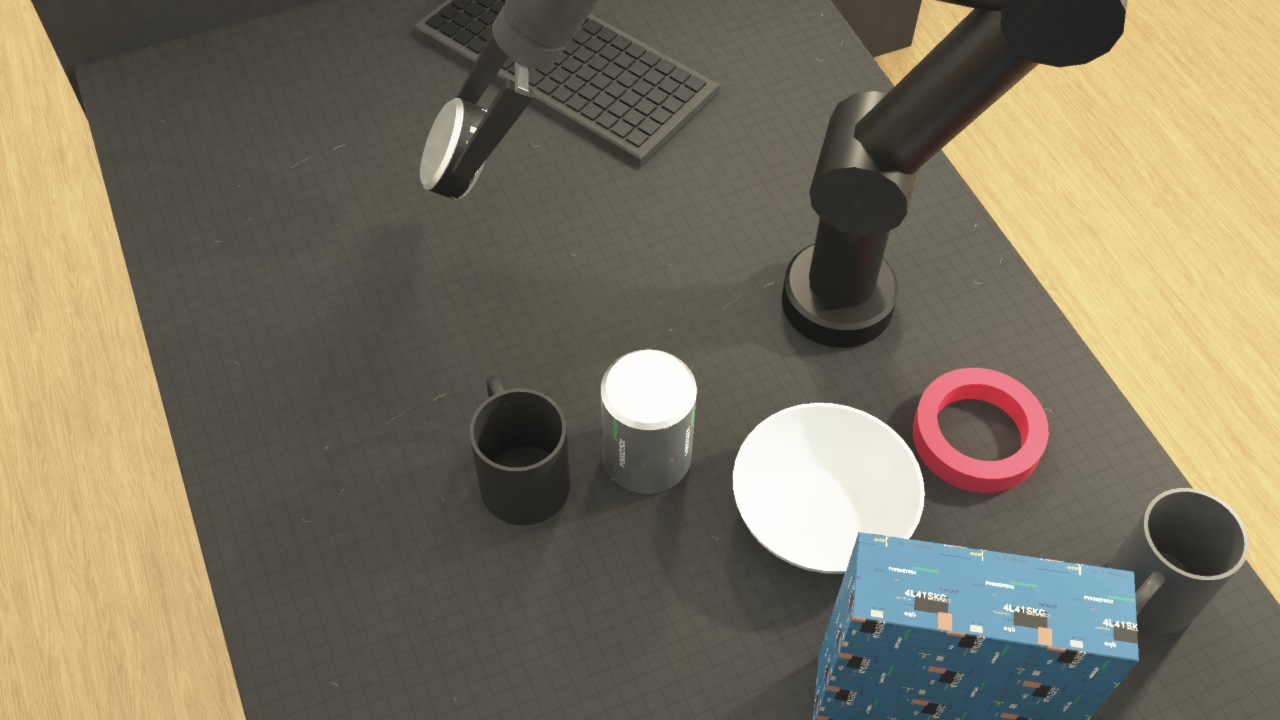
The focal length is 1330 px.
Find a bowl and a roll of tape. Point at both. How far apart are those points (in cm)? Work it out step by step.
Bowl: pixel (825, 484), depth ≈ 109.5 cm
Roll of tape: pixel (997, 395), depth ≈ 113.3 cm
Offset across the image ≈ 16.9 cm
Depth offset = 113.3 - 109.5 = 3.8 cm
Total distance = sqrt(offset across the image^2 + depth offset^2) = sqrt(16.9^2 + 3.8^2) = 17.3 cm
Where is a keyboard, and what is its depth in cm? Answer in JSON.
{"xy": [588, 78], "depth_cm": 133.8}
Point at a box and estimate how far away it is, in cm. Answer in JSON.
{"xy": [972, 635], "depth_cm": 80.3}
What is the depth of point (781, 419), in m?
1.091
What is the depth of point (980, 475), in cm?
107.8
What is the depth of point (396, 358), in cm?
116.6
